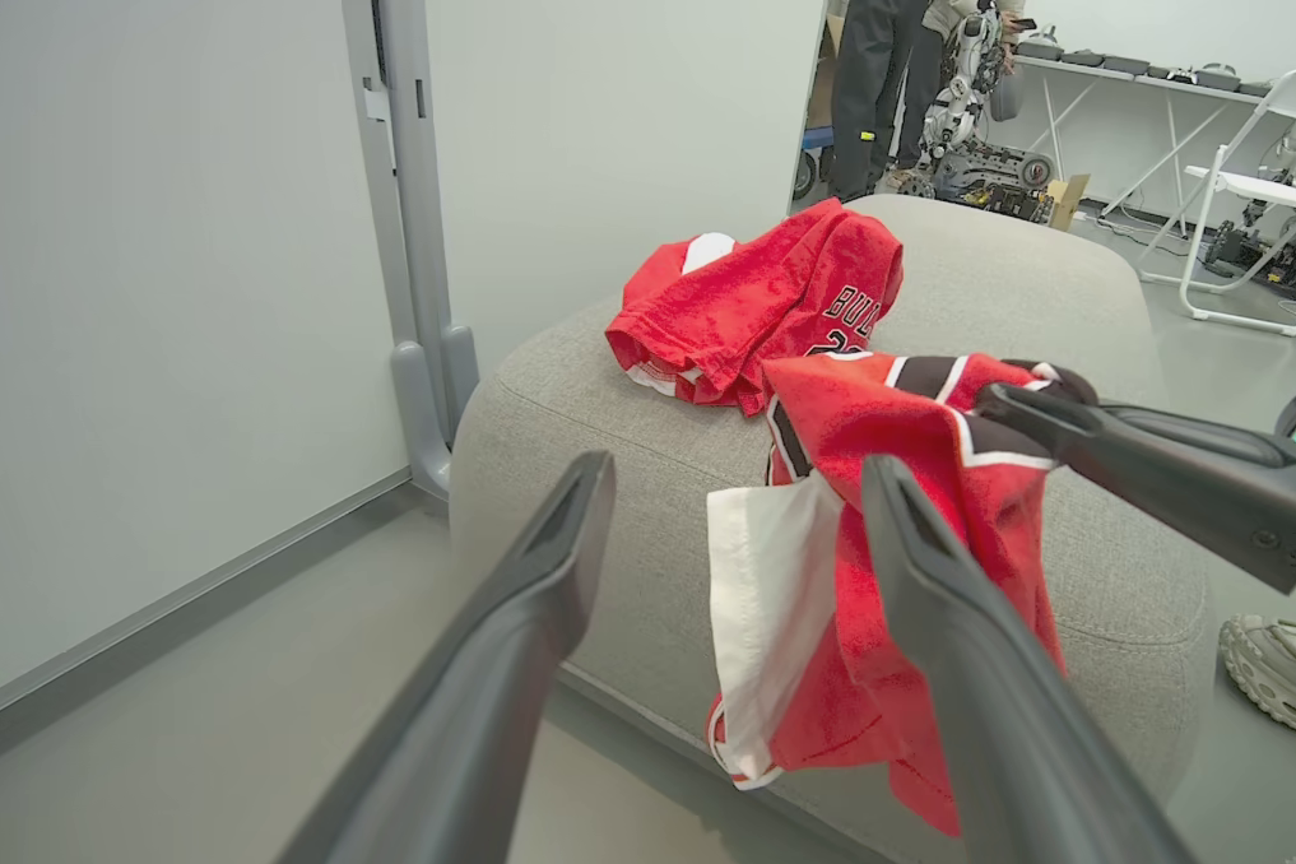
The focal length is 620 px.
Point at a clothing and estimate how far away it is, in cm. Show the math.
Pixel: (784, 295)
Endpoints: (616, 355), (901, 277)
Size in pixels = sqrt((901 - 616)**2 + (355 - 277)**2) = 295 px
Real size ~ 19.8 cm
Depth = focal length * real size / size in pixels = 620 * 19.8 / 295 = 41.6 cm
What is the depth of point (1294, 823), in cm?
56.3
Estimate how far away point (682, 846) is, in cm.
50.3
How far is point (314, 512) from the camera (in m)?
0.657
